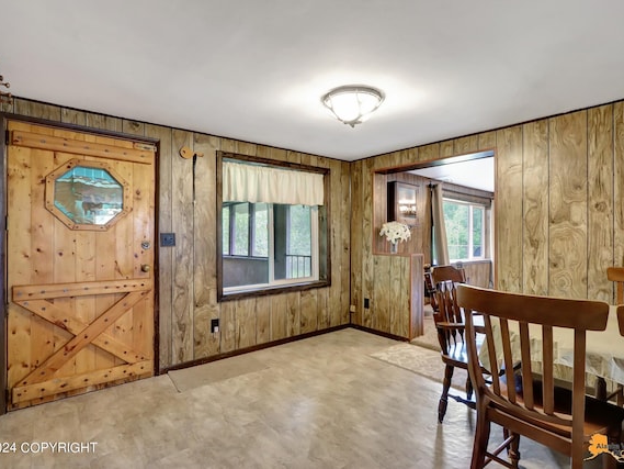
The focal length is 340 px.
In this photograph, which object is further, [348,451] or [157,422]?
[157,422]

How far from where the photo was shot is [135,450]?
2.11m

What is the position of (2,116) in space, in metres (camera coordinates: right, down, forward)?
(-2.26, -0.86, 2.61)

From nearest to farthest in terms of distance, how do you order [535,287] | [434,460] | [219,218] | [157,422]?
[434,460] < [157,422] < [535,287] < [219,218]

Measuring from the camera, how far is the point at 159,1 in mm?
1559

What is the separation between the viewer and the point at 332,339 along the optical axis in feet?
14.0

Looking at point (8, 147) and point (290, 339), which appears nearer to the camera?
point (8, 147)

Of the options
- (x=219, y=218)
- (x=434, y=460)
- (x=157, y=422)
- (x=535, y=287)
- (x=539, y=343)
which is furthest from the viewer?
(x=219, y=218)

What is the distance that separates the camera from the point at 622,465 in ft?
5.41

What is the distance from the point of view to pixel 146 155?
10.7 feet

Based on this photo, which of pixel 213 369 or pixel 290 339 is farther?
pixel 290 339

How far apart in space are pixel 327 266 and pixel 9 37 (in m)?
3.60

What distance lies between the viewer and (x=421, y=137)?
3645 mm

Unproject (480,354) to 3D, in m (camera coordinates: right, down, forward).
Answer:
(0.97, 0.69, 1.92)

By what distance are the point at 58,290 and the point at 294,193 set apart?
8.24 ft

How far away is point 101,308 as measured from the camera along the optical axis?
3.02m

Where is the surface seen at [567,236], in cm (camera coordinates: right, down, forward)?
(216, 2, 279)

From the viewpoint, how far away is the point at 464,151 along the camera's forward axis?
3506 millimetres

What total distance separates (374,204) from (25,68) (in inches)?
141

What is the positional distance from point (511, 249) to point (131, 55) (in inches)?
132

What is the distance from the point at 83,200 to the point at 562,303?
3.35 meters

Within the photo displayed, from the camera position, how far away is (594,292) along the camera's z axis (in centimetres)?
263

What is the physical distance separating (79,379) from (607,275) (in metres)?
4.29
